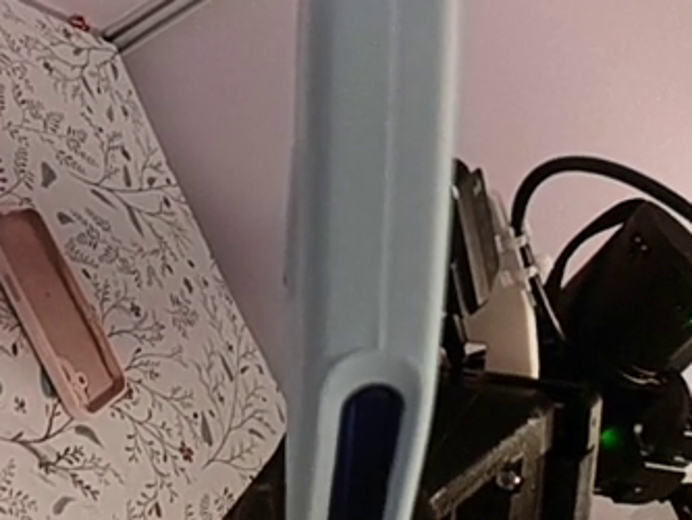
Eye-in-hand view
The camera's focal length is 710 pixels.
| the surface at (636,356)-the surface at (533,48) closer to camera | the surface at (636,356) |
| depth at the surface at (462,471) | 18 cm |
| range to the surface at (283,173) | 84 cm |
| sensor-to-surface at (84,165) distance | 60 cm |
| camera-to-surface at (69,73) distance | 65 cm |
